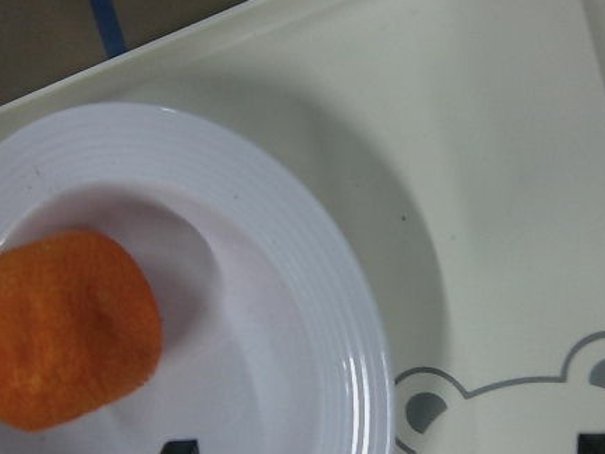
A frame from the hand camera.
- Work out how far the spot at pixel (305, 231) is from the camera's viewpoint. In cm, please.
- 23.4 cm.
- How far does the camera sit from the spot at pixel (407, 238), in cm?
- 24.2 cm.
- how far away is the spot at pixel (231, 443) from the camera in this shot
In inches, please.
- 10.9 in.
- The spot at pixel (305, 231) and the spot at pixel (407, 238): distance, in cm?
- 3.9 cm.
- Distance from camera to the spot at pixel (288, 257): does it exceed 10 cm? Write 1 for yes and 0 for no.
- 1
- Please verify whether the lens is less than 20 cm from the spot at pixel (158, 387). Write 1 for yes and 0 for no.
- 0
